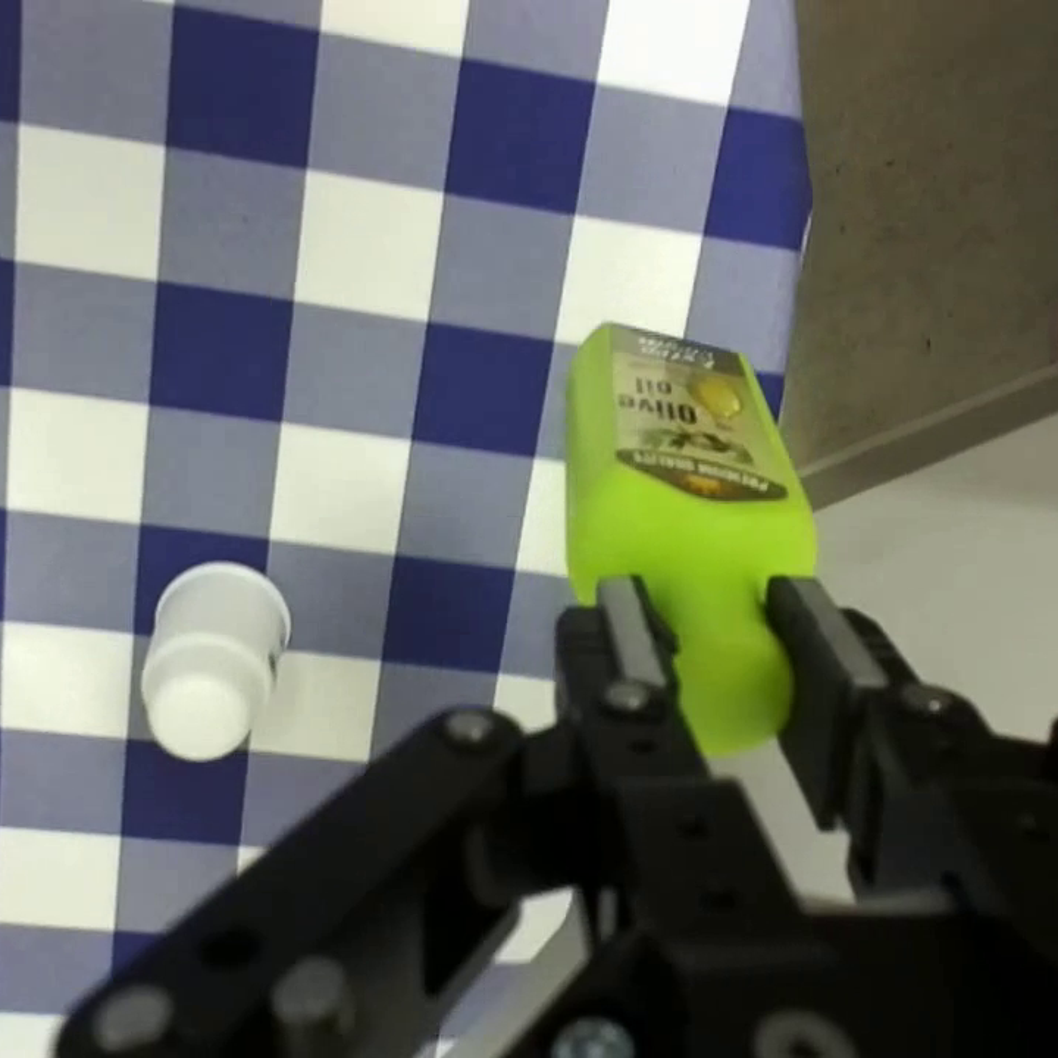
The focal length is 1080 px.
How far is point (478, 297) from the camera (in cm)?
35.2
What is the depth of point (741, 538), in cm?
17.0
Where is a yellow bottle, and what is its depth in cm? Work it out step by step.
Location: (686, 504)
Endpoints: (567, 540), (814, 537)
Size in the image = sqrt((814 - 567)^2 + (540 - 537)^2) = 247 px
True size: about 4.0 cm
Depth = focal length * true size / size in the image = 1080 * 4.0 / 247 = 17.5 cm
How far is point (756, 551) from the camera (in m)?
0.171
